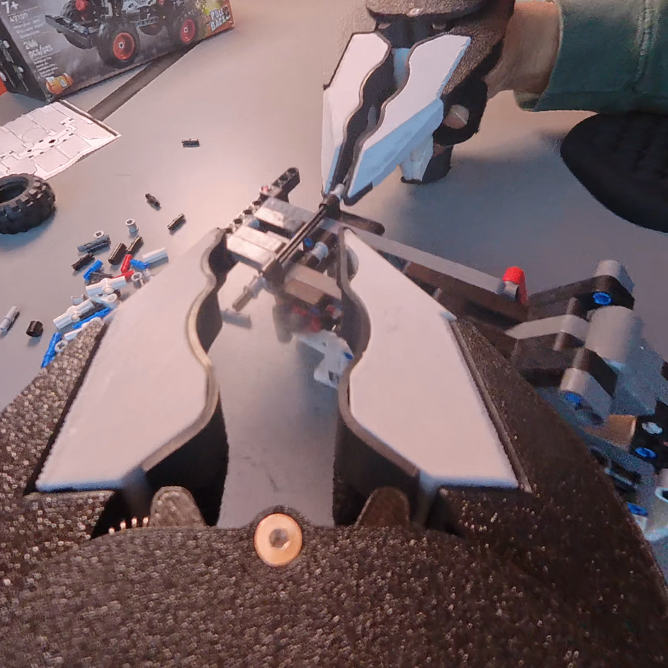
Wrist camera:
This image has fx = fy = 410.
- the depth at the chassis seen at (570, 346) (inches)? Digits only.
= 5.3
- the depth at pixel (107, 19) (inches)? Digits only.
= 15.3
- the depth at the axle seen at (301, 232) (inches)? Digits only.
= 6.7
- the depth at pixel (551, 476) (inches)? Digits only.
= 2.8
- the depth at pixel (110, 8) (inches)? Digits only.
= 15.1
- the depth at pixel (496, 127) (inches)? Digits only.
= 13.7
